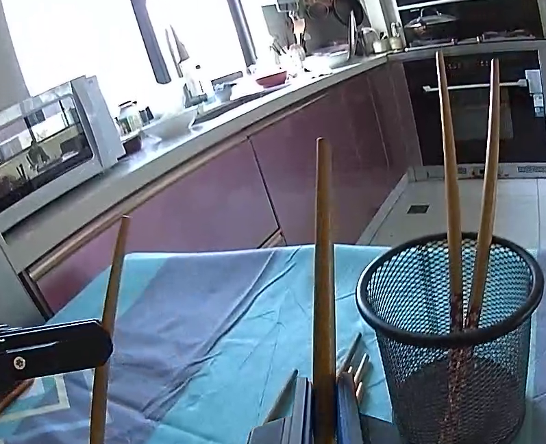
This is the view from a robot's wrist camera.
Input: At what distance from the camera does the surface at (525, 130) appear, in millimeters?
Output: 1905mm
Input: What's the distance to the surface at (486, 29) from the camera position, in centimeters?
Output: 202.8cm
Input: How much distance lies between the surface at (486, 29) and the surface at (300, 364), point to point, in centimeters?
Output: 245.0cm
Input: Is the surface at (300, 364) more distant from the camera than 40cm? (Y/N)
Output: N
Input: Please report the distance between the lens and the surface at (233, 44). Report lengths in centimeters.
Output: 223.5cm
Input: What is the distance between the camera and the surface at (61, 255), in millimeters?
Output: 680mm
